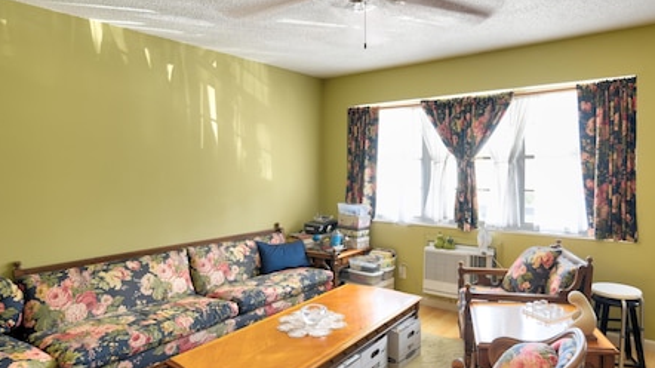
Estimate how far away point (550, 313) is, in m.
2.51
